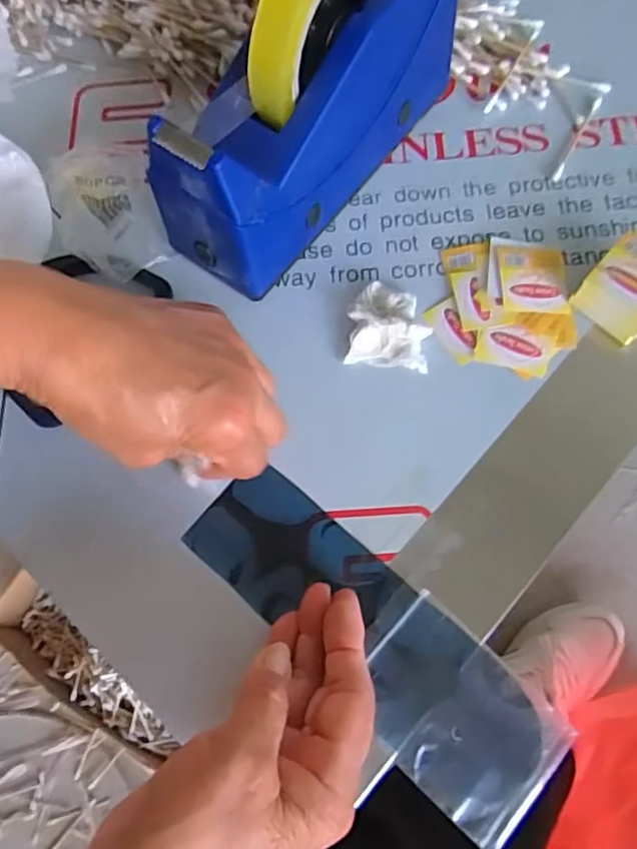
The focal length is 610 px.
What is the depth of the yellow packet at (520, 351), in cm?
34.0
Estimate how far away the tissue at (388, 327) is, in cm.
34.6
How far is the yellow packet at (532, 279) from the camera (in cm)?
35.4
